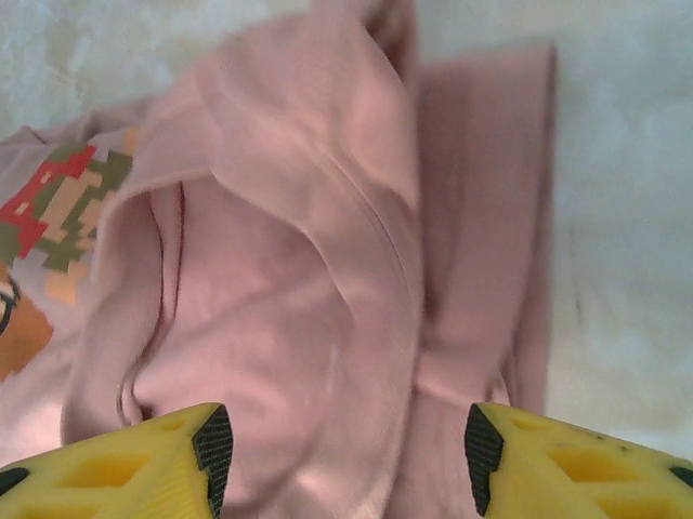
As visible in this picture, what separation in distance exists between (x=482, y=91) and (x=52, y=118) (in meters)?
0.285

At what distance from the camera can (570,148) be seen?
0.478 ft

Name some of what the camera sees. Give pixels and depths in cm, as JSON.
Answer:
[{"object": "t-shirt", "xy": [315, 271], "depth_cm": 15.3}]

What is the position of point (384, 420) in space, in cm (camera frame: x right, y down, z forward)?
(1.2, 5.1, 13.9)

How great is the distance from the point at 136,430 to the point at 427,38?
17.1 cm

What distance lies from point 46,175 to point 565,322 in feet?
0.873

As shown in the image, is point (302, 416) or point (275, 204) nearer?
point (275, 204)

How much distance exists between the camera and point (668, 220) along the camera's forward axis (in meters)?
0.132

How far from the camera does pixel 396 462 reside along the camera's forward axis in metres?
0.141

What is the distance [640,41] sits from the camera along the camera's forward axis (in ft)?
0.457

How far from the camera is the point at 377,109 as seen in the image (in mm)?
117

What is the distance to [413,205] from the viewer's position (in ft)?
0.459

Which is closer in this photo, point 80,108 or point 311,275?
point 311,275

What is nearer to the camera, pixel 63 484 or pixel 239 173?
pixel 63 484

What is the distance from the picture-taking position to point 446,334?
149 millimetres

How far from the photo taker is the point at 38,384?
19.3 centimetres

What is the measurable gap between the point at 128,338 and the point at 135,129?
0.117m

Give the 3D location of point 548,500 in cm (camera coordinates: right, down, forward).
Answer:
(2.8, 3.3, 5.8)
